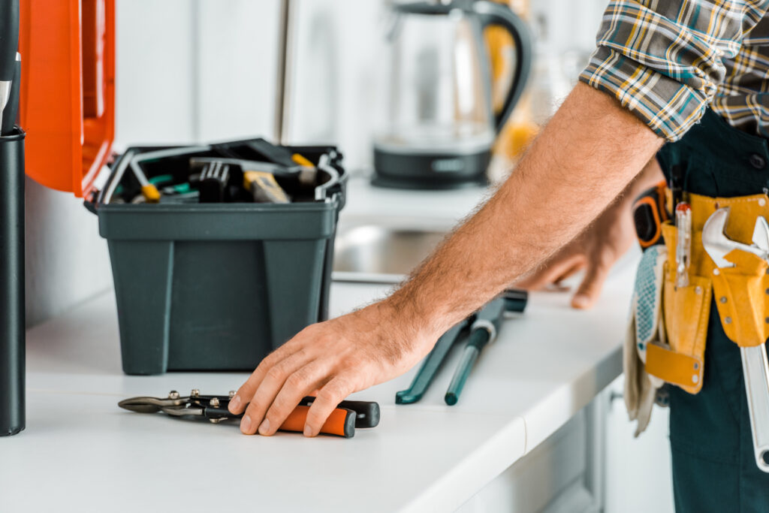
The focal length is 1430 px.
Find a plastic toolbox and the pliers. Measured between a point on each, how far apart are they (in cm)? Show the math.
Plastic toolbox: pixel (217, 267), depth ≈ 142.9 cm
Pliers: pixel (221, 411), depth ≈ 131.4 cm
Gap across the image ≈ 13.2 cm
Depth gap = 142.9 - 131.4 = 11.5 cm
Total distance = √(gap across the image² + depth gap²) = √(13.2² + 11.5²) = 17.5 cm
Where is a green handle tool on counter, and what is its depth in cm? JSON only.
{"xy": [472, 349], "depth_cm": 148.7}
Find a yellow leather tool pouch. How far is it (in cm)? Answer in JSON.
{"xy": [681, 327], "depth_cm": 147.4}
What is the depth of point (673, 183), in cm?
148.6
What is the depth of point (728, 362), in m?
1.456
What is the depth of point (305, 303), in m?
1.433
